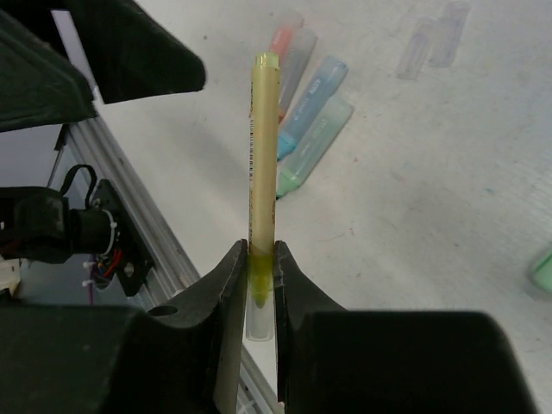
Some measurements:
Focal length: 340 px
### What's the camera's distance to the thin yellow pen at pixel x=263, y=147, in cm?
Approx. 13.6 cm

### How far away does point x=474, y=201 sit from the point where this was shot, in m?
Approx. 0.212 m

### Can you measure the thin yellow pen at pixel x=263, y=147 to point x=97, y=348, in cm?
Approx. 11.1 cm

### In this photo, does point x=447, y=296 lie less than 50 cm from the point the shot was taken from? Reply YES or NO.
YES

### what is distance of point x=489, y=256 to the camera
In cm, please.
Approx. 20.4 cm

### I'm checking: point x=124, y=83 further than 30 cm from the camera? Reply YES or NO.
NO

